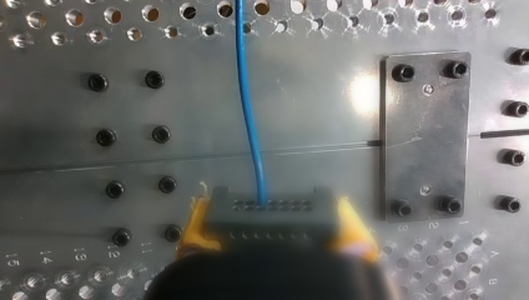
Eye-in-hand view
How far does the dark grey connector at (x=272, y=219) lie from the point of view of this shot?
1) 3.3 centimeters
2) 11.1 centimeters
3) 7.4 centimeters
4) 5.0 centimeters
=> 2
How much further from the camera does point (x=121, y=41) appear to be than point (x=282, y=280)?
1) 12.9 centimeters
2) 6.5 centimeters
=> 1
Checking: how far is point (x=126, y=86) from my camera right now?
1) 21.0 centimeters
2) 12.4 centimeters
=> 1
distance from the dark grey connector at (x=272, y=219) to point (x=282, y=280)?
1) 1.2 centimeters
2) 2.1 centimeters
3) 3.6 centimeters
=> 3
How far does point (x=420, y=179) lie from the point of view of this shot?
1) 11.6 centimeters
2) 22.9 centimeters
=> 2
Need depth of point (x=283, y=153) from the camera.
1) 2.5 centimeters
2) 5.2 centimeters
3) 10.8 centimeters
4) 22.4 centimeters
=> 4
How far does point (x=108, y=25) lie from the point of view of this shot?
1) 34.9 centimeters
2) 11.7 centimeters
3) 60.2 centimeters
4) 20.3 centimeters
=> 4
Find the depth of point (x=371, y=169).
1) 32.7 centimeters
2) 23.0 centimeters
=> 2
